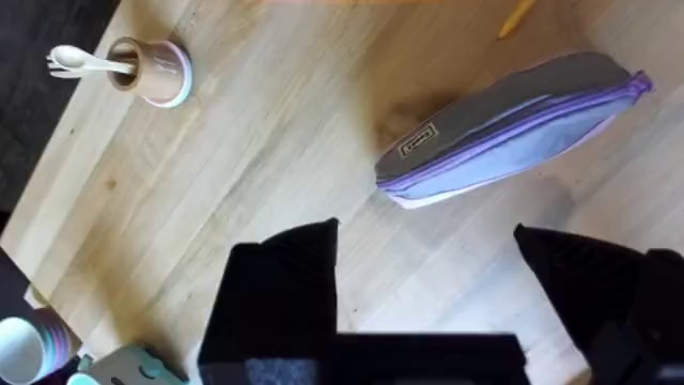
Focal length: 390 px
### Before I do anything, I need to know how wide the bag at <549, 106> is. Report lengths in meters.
Approximately 0.074 m

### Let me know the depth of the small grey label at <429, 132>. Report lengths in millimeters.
Approximately 339 mm

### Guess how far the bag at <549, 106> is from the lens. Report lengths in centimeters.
Approximately 29.2 cm

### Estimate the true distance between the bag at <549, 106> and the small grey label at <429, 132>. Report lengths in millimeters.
Approximately 93 mm

